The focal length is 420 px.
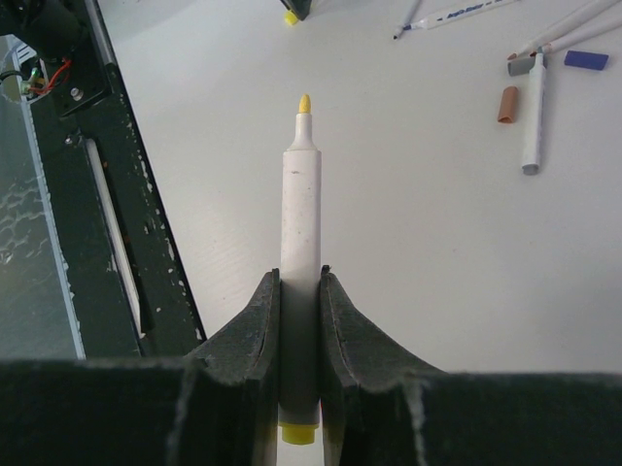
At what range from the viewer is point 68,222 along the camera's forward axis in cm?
44.4

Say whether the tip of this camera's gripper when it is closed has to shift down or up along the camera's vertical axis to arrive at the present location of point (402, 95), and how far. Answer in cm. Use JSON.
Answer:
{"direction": "up", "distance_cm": 14.5}

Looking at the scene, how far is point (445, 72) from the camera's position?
387mm

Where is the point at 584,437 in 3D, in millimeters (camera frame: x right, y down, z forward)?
(20, 15, 31)

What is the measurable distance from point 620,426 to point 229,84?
45.8 centimetres

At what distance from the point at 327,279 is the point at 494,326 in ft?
0.807

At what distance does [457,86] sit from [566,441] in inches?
15.63

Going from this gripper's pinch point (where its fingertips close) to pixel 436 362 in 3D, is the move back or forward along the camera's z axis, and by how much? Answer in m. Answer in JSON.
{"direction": "forward", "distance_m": 0.183}

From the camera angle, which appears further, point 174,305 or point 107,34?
point 107,34

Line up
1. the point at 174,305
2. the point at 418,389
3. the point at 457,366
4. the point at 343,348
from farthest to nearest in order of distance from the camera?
the point at 174,305 → the point at 457,366 → the point at 343,348 → the point at 418,389

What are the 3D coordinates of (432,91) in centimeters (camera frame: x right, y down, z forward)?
(11.2, -13.0, 38.5)

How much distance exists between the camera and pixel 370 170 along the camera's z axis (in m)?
0.382

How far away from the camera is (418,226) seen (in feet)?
1.183

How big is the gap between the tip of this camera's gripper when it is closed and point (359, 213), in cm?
23.4

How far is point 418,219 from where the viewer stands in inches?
14.24

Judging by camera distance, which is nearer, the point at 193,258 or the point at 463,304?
the point at 463,304

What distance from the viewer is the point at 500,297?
332 mm

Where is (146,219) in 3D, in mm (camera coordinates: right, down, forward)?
(-169, -13, 426)

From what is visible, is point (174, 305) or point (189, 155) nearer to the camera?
point (174, 305)

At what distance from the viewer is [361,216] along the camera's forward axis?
375 millimetres

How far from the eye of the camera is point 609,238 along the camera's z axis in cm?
32.3

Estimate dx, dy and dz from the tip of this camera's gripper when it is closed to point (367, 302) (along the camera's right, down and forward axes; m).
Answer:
(0.051, 0.042, 0.206)

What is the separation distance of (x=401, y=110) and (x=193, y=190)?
0.712 feet

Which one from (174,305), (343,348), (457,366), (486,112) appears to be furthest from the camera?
(174,305)

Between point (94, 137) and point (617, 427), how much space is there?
0.526 m

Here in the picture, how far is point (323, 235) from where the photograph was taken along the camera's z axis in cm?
37.9

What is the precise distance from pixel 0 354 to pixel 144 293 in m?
0.174
